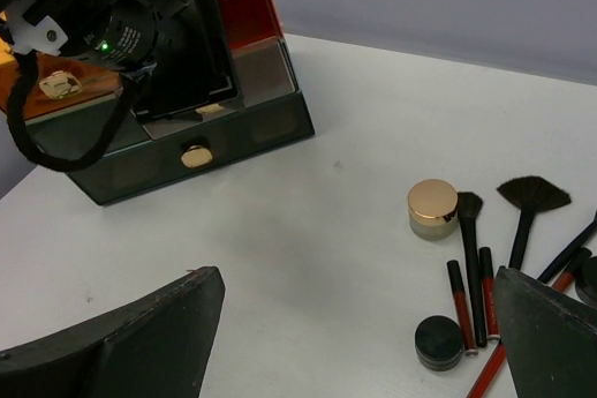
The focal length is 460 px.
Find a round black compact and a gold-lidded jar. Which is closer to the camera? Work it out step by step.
Round black compact: pixel (439, 338), depth ≈ 42.4 cm
Gold-lidded jar: pixel (433, 197), depth ≈ 50.5 cm
Comparison: 42.4 < 50.5
Closer to the camera: round black compact
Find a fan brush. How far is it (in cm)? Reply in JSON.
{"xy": [531, 194], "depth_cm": 53.4}
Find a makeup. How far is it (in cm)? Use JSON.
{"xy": [454, 269], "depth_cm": 48.9}
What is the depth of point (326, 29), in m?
0.84
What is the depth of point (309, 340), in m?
0.48
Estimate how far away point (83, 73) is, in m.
0.49
